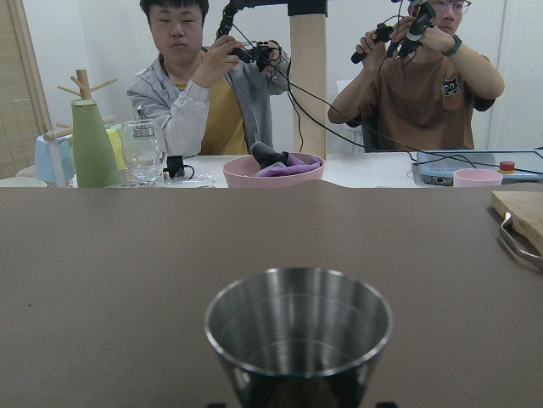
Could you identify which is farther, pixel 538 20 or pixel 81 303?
pixel 538 20

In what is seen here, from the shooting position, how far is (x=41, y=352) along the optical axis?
26.7cm

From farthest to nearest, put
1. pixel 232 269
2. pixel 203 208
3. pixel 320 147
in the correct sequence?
pixel 320 147 → pixel 203 208 → pixel 232 269

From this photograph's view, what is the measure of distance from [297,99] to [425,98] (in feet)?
1.74

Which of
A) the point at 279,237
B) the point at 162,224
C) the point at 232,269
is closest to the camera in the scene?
the point at 232,269

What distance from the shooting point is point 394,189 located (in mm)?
551

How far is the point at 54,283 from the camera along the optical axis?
0.35 m

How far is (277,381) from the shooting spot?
8.4 centimetres

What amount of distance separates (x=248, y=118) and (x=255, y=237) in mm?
1126

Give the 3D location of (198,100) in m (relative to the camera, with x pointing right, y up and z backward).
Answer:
(-0.221, 0.319, -1.193)

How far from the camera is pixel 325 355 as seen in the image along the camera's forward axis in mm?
122

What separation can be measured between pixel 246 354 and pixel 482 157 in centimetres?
101.3

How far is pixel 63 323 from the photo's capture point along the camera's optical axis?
11.67 inches

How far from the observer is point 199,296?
32.2 cm

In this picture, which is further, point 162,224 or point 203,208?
point 203,208

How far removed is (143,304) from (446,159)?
86.5cm

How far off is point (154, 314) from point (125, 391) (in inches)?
2.96

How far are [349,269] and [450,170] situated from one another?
2.105 ft

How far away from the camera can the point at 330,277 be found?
0.392 feet

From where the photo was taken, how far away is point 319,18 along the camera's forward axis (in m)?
1.03

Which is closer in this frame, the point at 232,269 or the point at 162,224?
the point at 232,269

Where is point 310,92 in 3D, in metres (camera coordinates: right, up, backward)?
(0.108, 0.316, -1.093)

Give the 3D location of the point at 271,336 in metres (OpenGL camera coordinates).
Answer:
(0.000, -0.041, -0.123)
